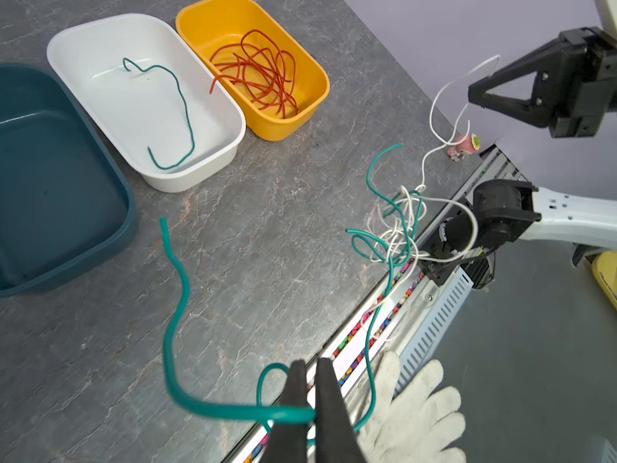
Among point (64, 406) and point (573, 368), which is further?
point (573, 368)

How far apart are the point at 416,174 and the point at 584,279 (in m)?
0.45

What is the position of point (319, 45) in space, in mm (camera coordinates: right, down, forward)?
(24, -384, 571)

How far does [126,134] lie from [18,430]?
337 millimetres

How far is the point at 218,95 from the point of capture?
0.39m

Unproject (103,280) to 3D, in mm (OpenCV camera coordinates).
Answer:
(-250, 56, 314)

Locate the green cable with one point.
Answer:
[176,320]

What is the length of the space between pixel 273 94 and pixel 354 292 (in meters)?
0.36

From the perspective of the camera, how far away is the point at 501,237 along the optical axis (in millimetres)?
380

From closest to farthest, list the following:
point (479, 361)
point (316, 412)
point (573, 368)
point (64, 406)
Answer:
1. point (316, 412)
2. point (64, 406)
3. point (479, 361)
4. point (573, 368)

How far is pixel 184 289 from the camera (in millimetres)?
329

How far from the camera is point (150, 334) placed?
1.027 ft

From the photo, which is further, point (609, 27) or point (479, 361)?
point (479, 361)

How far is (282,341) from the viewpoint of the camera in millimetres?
357

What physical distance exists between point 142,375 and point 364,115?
55.1 centimetres

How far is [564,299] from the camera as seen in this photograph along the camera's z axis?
0.55m

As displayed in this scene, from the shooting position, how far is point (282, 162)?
446 mm

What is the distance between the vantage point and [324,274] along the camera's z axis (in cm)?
40.6
